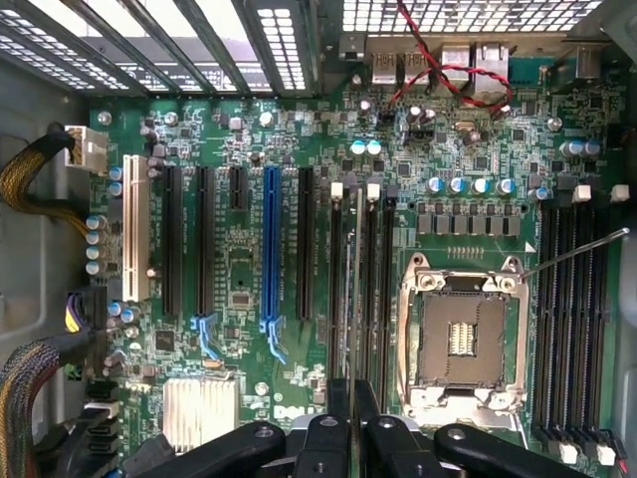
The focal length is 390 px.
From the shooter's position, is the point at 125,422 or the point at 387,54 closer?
the point at 387,54

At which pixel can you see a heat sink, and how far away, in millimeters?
[200, 408], 236 millimeters

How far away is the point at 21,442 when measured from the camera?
0.170 meters

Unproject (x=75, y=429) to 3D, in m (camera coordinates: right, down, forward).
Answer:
(-0.140, 0.107, 0.223)

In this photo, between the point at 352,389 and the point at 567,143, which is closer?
the point at 352,389

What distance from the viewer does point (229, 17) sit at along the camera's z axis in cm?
14.8

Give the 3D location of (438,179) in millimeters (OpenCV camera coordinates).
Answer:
(70, -37, 227)

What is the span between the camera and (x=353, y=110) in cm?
23.5

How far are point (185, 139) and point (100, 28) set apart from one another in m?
0.086

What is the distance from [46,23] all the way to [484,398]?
289 millimetres

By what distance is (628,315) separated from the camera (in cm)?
22.6

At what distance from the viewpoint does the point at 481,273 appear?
0.232m

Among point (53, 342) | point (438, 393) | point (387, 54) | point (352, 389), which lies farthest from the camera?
point (438, 393)

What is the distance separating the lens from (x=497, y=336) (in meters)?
0.235

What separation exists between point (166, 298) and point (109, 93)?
129 mm

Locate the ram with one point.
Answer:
[355, 298]

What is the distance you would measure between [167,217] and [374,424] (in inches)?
6.87

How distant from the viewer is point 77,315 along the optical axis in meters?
0.210

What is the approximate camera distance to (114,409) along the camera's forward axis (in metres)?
0.244

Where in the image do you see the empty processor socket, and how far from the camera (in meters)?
[463, 333], 0.236 meters
